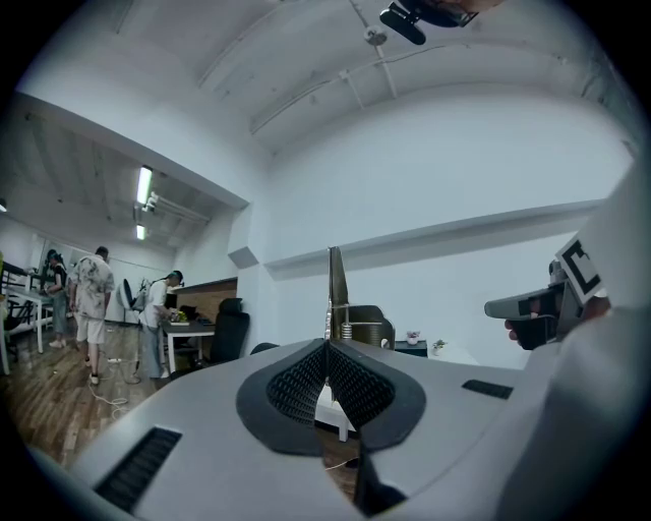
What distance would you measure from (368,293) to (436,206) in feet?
2.357

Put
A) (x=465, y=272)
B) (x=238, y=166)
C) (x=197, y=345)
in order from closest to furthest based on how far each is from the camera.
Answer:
1. (x=465, y=272)
2. (x=238, y=166)
3. (x=197, y=345)

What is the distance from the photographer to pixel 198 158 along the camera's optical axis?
1.047 meters

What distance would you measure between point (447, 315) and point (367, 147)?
1.436 meters

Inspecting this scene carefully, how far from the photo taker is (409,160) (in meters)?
0.915

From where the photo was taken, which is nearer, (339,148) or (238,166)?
(339,148)

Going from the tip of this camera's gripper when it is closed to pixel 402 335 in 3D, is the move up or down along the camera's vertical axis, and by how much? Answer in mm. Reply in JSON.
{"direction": "down", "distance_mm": 410}

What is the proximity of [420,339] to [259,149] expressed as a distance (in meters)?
2.710

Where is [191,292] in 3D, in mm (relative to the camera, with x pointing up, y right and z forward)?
(-739, -3242, 3044)

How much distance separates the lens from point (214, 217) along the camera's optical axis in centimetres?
296.6

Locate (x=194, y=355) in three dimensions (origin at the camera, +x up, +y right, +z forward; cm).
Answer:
(-187.8, -260.0, 225.4)

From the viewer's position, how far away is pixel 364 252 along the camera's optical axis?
112.6cm

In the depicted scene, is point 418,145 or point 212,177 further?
point 212,177

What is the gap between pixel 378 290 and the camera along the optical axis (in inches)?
39.77

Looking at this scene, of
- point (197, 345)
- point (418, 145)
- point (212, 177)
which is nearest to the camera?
point (418, 145)

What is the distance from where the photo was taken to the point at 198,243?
3176mm

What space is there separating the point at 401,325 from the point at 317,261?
32.39 inches

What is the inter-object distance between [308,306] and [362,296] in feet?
1.576

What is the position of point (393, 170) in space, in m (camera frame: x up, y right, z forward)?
(0.672, 0.502, 0.967)

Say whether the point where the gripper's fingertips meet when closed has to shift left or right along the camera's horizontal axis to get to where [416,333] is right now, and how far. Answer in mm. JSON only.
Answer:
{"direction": "right", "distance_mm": 517}

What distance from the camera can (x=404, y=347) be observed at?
741 mm

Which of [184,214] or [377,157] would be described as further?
[184,214]

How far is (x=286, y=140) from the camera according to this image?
1.813 meters

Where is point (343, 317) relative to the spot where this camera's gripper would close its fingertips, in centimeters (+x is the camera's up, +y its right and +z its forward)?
(0.4, 0.9, 2.1)

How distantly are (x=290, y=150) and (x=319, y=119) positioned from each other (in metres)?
0.559

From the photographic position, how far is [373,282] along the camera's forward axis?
1042mm

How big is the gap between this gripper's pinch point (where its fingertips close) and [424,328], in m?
0.986
